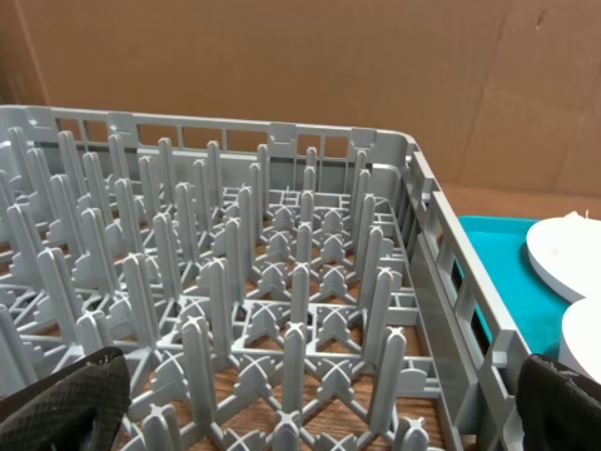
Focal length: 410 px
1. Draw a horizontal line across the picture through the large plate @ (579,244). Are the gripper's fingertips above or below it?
Below
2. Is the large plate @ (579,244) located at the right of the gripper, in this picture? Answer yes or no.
Yes
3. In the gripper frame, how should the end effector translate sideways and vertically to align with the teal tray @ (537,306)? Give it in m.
0.194 m right / 0.157 m down
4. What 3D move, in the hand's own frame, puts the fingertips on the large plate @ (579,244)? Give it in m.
0.278 m right / 0.141 m down / 0.320 m forward
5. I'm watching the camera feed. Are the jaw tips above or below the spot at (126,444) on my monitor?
Above
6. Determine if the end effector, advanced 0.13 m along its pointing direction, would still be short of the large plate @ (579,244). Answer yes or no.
Yes
